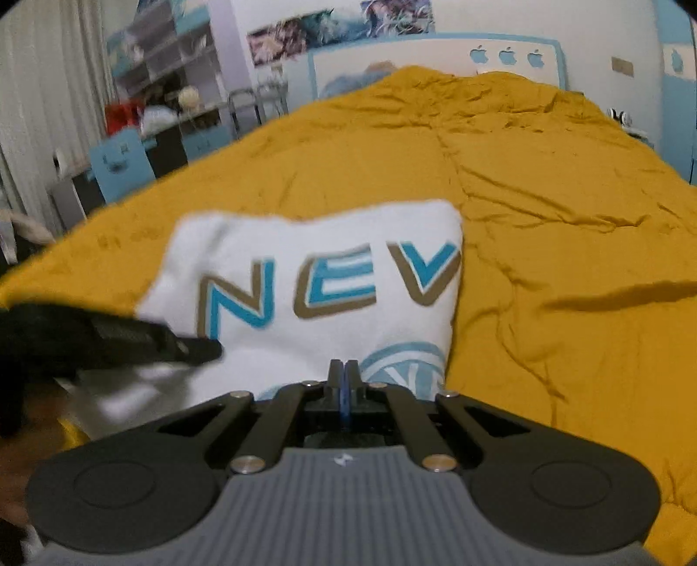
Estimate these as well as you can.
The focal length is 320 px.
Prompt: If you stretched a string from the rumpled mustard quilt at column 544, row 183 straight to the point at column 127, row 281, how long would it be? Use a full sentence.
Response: The rumpled mustard quilt at column 544, row 183 and the point at column 127, row 281 sit about 57.3 cm from each other.

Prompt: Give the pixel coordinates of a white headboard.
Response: column 435, row 57

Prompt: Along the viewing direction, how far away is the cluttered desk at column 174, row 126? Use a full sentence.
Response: The distance between the lens and the cluttered desk at column 174, row 126 is 175.3 cm.

